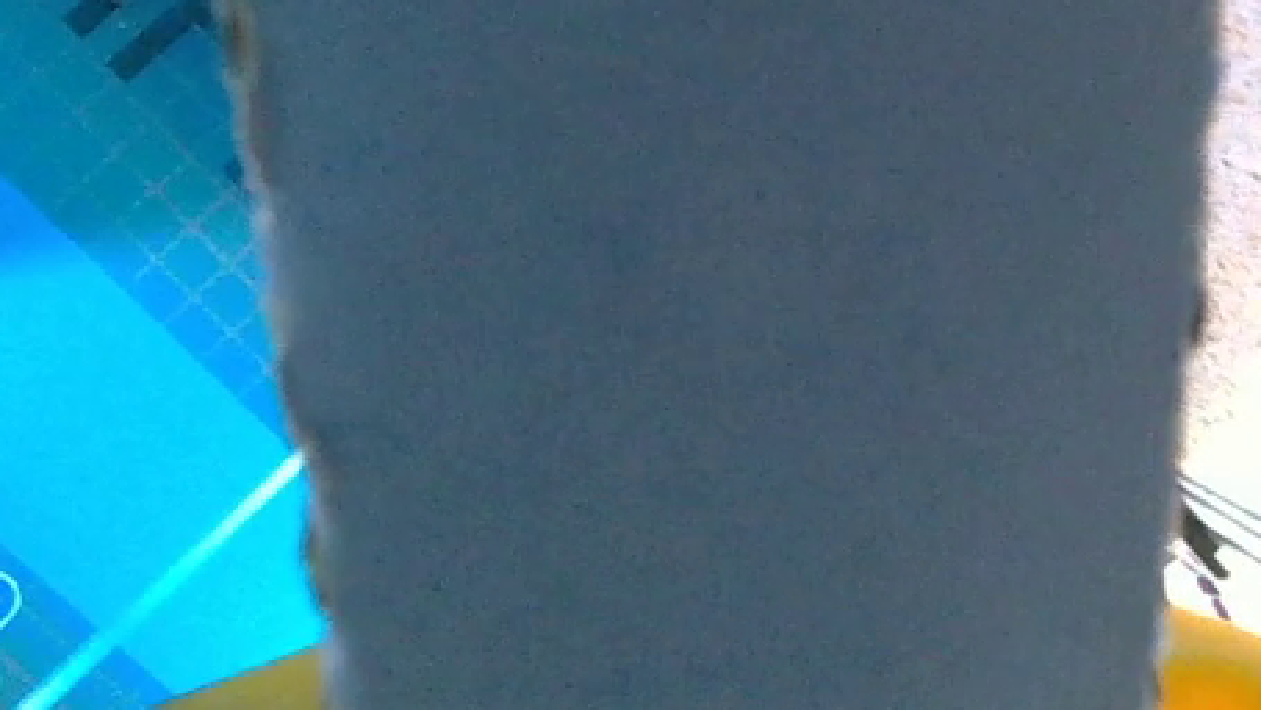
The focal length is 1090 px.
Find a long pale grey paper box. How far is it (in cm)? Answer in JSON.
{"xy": [724, 120], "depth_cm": 4.7}
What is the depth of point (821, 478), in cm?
5.1
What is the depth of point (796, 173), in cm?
4.8
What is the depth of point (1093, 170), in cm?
4.9
